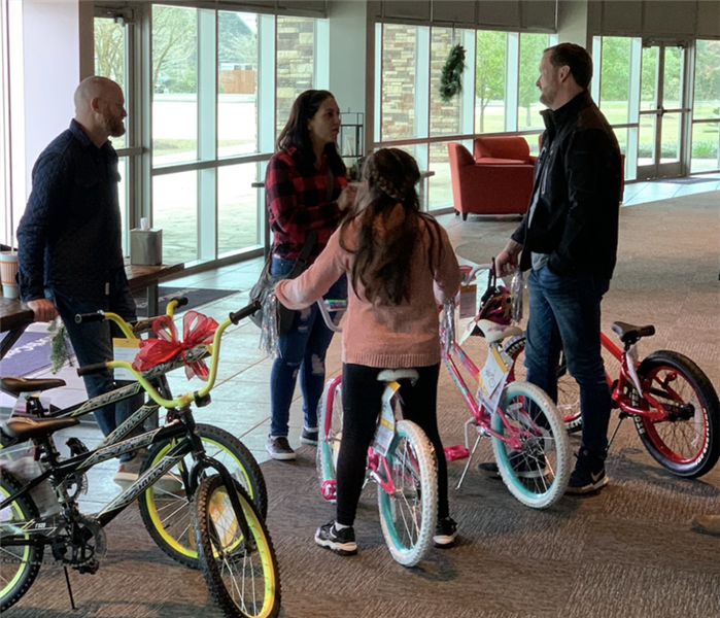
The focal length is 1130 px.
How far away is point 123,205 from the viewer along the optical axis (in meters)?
8.69

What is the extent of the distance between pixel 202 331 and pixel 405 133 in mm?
10237

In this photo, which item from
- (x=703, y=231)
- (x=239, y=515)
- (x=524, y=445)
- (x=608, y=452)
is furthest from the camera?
(x=703, y=231)

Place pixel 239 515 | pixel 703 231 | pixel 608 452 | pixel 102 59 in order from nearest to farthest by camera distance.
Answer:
pixel 239 515
pixel 608 452
pixel 102 59
pixel 703 231

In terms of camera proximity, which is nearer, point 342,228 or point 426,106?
point 342,228

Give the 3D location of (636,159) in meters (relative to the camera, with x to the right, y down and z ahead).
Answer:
(4.43, -2.40, 18.19)

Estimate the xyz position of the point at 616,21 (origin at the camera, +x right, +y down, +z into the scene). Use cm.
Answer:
(390, -437, 1722)

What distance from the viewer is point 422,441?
10.8ft

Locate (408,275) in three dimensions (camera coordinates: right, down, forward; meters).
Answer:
(0.14, -0.10, 3.29)

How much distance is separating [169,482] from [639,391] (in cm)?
184

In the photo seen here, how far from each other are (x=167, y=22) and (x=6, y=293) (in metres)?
5.32

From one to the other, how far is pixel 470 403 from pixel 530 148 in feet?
39.8

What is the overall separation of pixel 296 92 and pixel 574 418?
272 inches

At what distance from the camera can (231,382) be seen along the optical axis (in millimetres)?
5855

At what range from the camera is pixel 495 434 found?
400 cm

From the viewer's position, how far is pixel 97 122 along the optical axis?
155 inches

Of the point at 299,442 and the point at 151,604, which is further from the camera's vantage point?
the point at 299,442

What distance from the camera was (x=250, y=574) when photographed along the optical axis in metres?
3.17

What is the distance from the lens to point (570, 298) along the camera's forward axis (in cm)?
393

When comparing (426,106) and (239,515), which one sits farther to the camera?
(426,106)

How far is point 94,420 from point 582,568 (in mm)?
2465

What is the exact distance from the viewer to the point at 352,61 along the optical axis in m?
11.3

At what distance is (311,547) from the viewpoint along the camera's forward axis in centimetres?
360
